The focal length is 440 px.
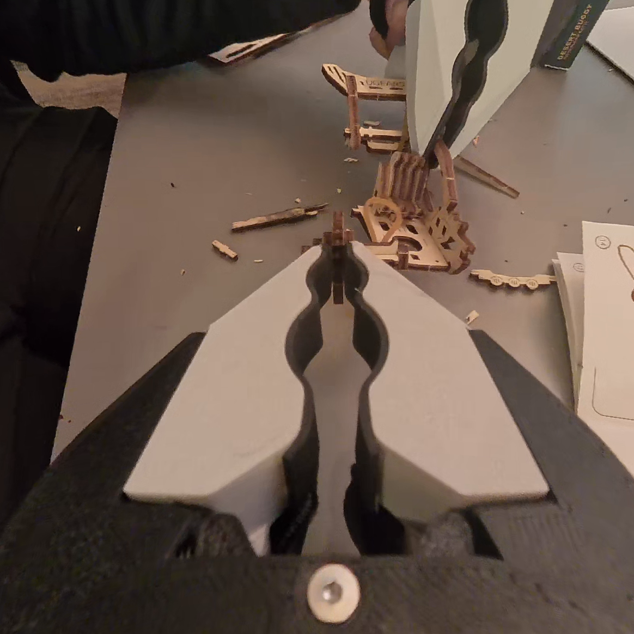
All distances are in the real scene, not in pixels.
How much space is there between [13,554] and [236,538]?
0.093 feet

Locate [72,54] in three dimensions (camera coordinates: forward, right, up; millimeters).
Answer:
(337, -189, 206)

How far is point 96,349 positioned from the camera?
219 millimetres

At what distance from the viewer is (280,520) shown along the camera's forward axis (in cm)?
16.8

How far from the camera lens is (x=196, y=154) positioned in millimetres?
302

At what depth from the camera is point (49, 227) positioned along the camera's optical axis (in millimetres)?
329

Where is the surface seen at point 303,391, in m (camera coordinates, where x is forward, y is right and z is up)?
(0.081, -0.002, -0.013)

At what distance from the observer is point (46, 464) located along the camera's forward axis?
25.0cm

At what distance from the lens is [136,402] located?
8.0 cm

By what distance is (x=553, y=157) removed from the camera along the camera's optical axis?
0.889ft

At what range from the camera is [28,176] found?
1.092ft

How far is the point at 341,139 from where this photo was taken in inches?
11.79

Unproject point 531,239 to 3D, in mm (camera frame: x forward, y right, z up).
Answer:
(233, 119, 44)
